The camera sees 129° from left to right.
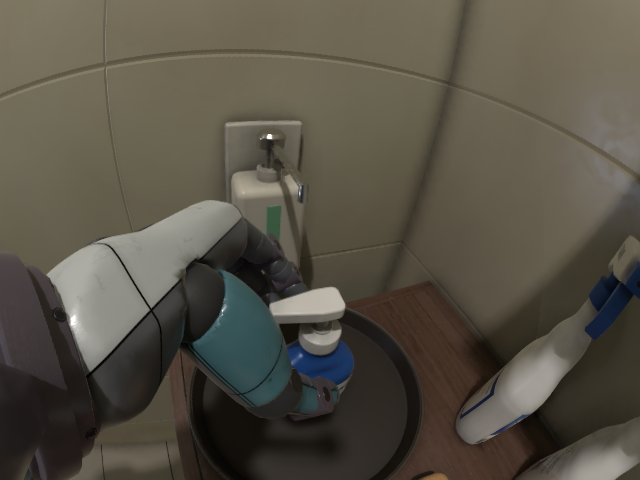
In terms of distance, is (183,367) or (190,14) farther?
(183,367)

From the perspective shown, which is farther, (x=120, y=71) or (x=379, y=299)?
(x=379, y=299)

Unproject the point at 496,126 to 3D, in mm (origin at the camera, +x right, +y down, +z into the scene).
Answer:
(228, -147, 300)

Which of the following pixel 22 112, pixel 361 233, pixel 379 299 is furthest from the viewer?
pixel 361 233

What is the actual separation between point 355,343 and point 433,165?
29.7 cm

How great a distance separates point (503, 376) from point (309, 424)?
0.665 ft

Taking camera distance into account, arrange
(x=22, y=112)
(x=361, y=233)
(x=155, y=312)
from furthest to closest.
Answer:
(x=361, y=233), (x=22, y=112), (x=155, y=312)

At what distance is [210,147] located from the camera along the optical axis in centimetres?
29.8

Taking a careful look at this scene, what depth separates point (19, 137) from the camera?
17.8cm

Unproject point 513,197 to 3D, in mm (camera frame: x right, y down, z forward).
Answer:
(242, -53, 297)

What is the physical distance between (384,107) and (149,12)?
0.306 metres

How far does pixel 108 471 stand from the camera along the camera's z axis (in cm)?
60.8

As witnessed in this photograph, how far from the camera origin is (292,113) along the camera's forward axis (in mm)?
311

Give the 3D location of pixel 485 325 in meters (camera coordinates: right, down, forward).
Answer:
(0.243, 0.126, 0.358)

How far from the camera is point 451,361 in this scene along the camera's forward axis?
0.336m

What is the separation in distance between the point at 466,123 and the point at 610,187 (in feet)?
0.720

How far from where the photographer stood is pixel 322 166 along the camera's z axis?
37.1 centimetres

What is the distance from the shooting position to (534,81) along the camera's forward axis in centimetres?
23.0

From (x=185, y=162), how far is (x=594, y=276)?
475 millimetres

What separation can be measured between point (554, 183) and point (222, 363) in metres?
0.350

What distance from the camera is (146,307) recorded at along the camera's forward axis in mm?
67

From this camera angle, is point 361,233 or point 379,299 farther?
point 361,233

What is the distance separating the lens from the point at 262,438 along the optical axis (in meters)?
0.235
